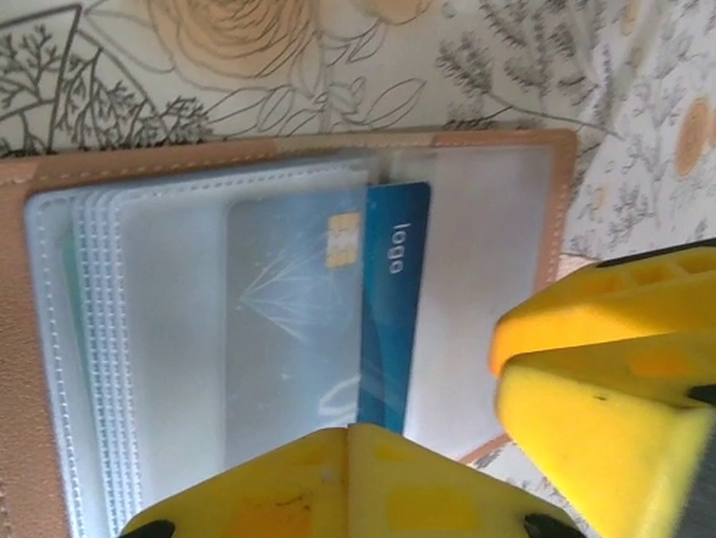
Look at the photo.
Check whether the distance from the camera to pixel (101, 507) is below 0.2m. yes
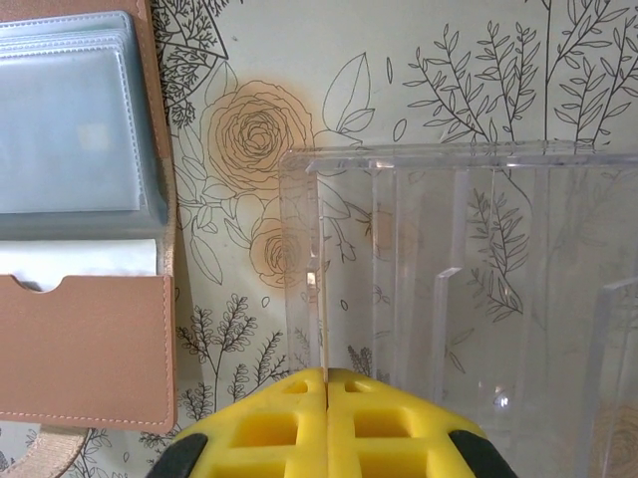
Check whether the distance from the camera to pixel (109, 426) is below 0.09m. no
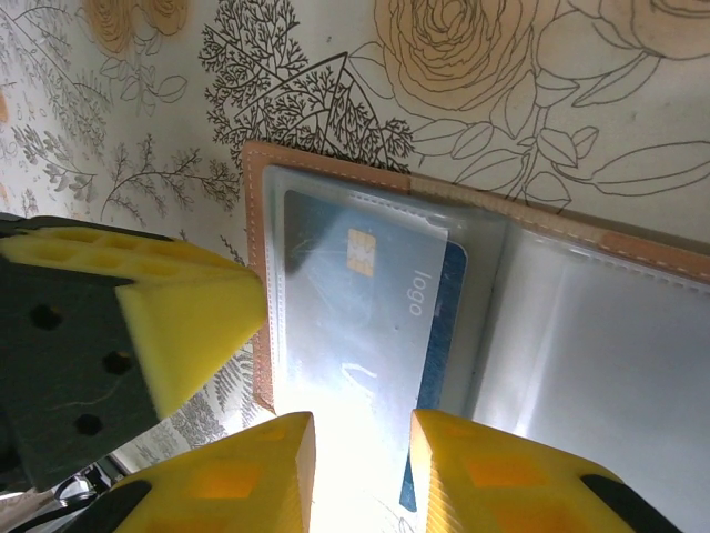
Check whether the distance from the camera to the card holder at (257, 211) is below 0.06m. no
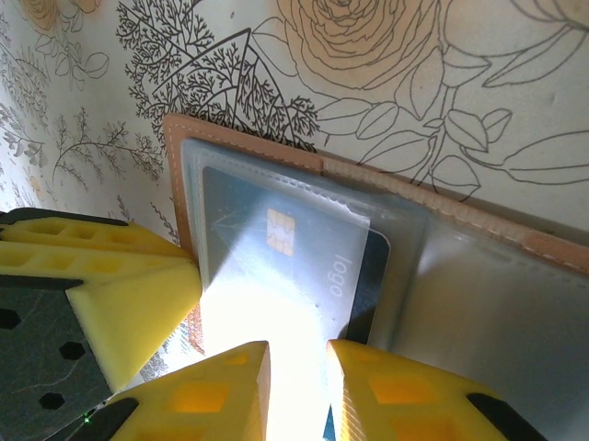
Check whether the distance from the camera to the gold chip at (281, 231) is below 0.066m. no
